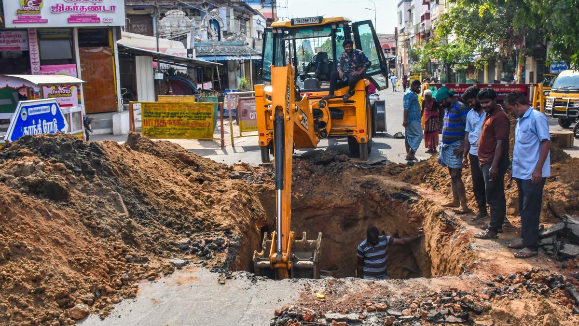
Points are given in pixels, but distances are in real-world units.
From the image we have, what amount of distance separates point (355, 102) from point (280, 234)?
17.8 feet

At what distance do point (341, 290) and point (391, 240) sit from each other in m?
2.61

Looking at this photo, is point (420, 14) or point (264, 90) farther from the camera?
point (420, 14)

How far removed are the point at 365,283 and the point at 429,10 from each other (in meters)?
58.5

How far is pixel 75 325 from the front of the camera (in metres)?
4.73

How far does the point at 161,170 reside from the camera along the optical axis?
864 centimetres

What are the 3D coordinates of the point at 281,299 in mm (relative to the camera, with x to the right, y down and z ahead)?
(-76, 1302, 5160)

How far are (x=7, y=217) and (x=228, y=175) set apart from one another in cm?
483

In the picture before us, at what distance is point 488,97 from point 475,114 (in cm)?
75

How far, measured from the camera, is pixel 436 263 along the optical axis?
24.0 feet

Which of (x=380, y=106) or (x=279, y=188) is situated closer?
(x=279, y=188)

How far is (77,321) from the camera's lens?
480 centimetres

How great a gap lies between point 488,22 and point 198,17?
66.6 ft

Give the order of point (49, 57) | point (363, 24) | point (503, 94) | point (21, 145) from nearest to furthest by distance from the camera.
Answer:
point (21, 145) < point (363, 24) < point (503, 94) < point (49, 57)

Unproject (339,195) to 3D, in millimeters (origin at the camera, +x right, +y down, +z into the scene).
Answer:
(913, 586, 9766)

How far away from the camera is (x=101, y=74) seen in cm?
2148

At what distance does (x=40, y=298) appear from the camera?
4867 mm

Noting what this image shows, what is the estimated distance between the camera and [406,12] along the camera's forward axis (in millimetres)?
78000

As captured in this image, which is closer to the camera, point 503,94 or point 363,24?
point 363,24

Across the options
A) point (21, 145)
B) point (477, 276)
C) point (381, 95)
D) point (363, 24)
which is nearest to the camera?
point (477, 276)

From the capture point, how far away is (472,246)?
6.41 meters

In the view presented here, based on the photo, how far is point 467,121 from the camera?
7.12 m

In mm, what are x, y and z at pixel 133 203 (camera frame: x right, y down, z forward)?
(-2047, 531, 7070)
